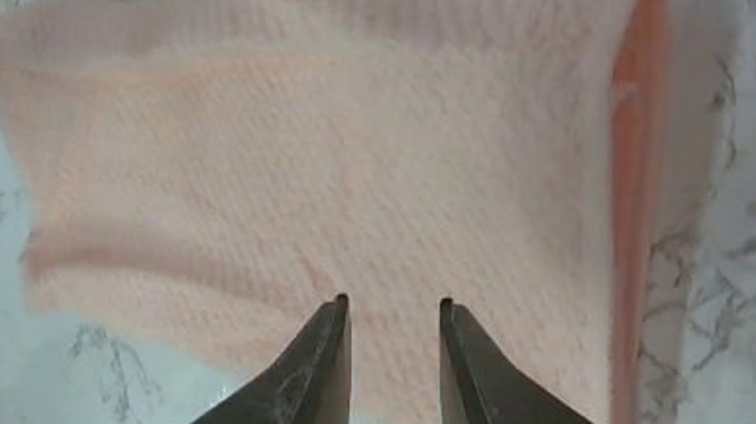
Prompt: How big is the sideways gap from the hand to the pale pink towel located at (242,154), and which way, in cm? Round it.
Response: 5 left

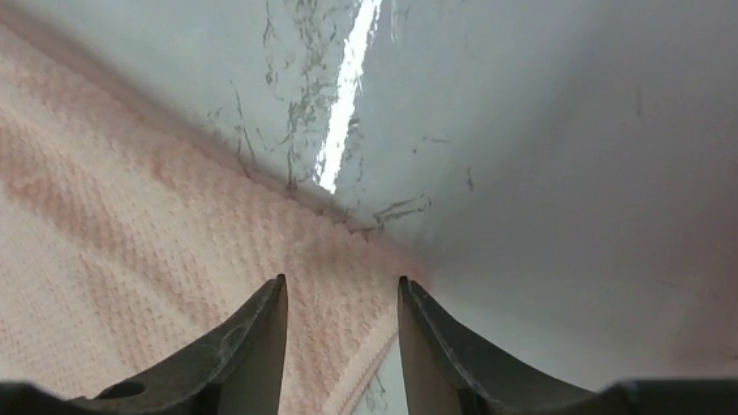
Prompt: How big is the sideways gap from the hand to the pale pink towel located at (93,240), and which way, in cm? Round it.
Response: 10 left

